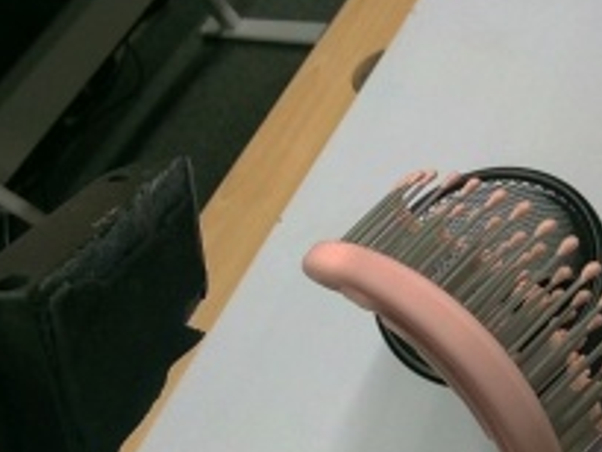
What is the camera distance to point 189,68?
1.963 meters

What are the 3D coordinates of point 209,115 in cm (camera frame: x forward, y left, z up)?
(176.6, 23.3, 29.5)

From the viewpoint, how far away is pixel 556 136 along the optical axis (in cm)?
35.5

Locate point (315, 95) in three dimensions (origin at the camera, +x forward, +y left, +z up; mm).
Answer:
(522, -14, 106)

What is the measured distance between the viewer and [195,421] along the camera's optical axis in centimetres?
38.6

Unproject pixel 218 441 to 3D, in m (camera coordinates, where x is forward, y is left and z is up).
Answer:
(0.370, 0.044, -0.120)

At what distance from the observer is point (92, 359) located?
7.8cm

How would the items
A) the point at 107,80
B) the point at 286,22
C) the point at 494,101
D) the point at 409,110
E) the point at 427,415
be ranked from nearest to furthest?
the point at 427,415, the point at 494,101, the point at 409,110, the point at 286,22, the point at 107,80

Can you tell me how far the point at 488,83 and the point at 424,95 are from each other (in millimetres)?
47

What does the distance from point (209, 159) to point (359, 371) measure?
4.454ft

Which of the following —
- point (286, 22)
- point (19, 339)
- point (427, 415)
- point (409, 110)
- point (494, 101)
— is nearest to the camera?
point (19, 339)

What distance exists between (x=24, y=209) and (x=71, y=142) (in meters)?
0.544

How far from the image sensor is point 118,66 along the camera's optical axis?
2.163m

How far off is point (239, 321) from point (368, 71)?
0.728 feet

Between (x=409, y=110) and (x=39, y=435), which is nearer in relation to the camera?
(x=39, y=435)

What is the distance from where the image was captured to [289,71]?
1685 mm

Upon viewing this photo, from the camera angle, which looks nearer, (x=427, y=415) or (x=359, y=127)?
(x=427, y=415)

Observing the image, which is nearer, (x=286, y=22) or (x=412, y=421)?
(x=412, y=421)

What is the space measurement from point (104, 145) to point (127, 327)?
196.7 centimetres

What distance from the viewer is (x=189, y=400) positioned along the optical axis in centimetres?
39.8

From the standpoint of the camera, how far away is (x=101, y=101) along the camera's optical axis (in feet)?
6.963

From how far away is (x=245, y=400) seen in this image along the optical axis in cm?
37.6

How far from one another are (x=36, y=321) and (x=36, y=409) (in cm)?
1.1
